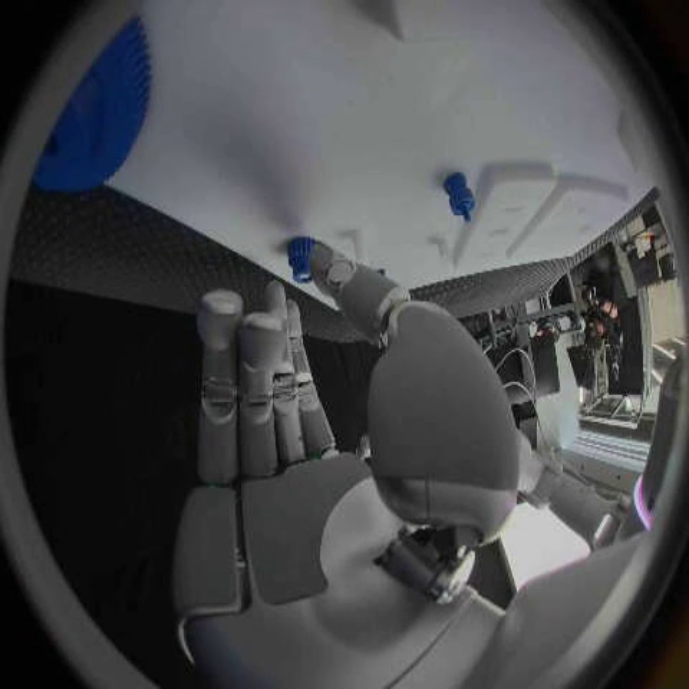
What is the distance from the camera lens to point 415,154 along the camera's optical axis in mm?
69

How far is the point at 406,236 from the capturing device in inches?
5.29

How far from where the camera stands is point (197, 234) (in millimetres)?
94

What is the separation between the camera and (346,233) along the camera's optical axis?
12.5 centimetres

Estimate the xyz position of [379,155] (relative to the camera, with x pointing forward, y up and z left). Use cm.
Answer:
(7.1, 6.8, -1.8)

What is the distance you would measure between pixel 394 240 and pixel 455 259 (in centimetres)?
8.0

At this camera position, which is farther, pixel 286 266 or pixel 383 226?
pixel 286 266

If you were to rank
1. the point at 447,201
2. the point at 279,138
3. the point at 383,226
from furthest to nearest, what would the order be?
the point at 383,226 → the point at 447,201 → the point at 279,138

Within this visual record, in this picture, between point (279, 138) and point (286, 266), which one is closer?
point (279, 138)

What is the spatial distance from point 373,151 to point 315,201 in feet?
0.127

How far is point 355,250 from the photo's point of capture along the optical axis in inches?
5.73

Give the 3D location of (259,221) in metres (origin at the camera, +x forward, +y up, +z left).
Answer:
(0.099, 0.057, 0.047)

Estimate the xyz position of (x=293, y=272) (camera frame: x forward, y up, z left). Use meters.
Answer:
(0.125, 0.039, 0.031)

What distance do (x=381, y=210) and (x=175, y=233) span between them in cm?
12.7

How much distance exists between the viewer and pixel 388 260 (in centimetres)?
17.0

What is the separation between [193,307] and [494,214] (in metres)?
0.294

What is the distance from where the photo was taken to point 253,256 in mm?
131

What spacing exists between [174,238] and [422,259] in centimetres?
20.4

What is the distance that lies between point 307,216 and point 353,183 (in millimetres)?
32

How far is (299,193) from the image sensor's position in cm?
8.6

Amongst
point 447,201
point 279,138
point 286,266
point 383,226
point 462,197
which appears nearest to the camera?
point 279,138

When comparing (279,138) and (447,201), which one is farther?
(447,201)

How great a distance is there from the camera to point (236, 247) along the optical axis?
0.381ft
